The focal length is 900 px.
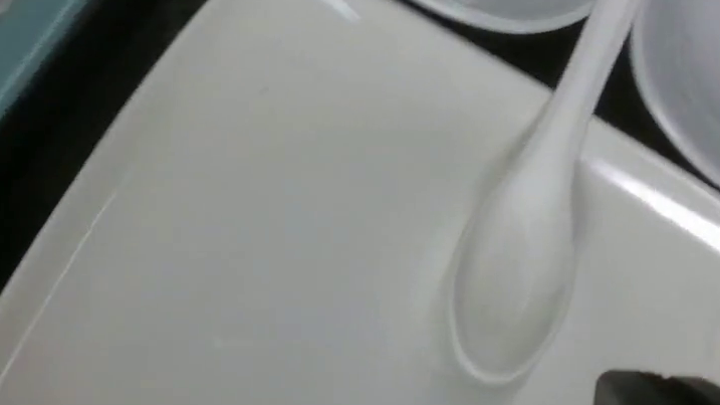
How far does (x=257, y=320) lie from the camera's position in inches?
11.62

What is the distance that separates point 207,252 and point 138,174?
0.034 m

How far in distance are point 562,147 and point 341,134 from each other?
0.076m

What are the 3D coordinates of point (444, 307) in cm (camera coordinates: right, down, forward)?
(2.8, 3.5, 30.5)

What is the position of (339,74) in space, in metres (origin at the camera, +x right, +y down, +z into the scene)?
(-0.007, -0.044, 0.310)

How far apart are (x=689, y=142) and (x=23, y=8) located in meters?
0.211

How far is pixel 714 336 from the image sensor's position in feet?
1.020

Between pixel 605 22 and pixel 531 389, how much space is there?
12.3cm

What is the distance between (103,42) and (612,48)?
0.169m

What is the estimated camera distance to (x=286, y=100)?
1.007ft

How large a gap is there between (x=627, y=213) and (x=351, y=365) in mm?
108

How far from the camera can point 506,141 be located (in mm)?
316

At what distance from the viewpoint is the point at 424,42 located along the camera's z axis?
31.3cm

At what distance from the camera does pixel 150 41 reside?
0.307 m

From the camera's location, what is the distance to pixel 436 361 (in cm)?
30.2

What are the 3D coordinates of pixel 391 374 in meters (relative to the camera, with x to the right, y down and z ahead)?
(0.010, 0.056, 0.299)

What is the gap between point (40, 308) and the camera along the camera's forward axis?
284 millimetres

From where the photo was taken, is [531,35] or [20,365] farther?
[531,35]

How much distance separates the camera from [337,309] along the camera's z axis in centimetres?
29.9
